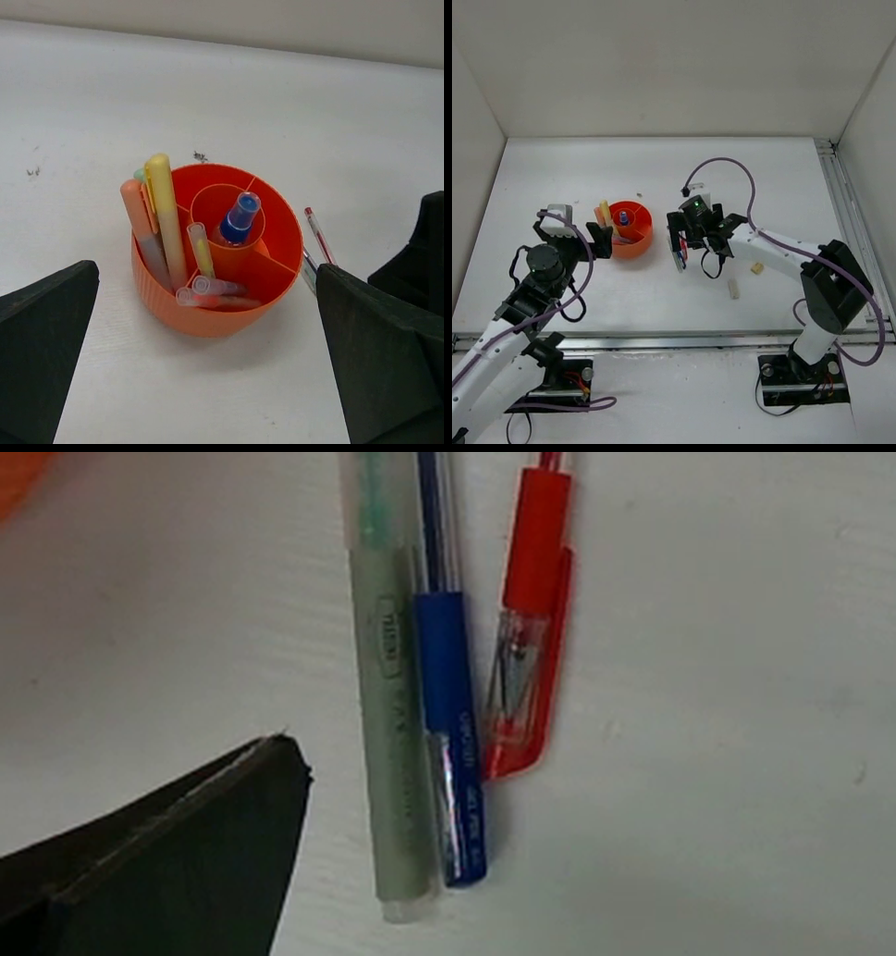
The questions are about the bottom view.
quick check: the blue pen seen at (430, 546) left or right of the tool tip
left
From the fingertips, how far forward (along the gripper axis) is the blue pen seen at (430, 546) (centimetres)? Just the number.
7
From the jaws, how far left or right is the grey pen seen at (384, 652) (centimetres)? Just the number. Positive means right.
-5
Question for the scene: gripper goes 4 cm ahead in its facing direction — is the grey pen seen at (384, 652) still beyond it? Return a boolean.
True
